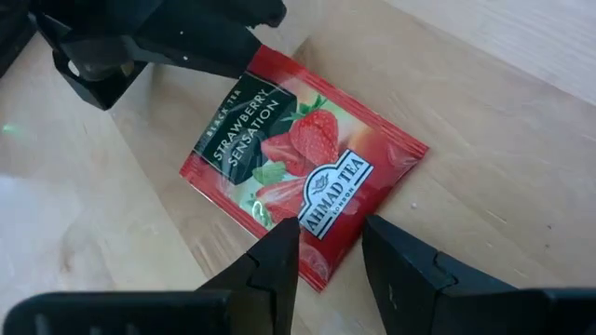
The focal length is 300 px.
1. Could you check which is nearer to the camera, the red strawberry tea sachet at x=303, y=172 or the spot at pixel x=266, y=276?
The spot at pixel x=266, y=276
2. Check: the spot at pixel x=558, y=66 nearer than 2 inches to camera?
No
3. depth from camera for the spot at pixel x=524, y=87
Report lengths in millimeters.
81 millimeters
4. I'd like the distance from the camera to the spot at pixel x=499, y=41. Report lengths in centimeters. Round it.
9 centimeters
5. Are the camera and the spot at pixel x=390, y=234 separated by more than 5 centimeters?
Yes
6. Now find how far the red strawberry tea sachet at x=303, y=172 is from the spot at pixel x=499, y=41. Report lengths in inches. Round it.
3 inches
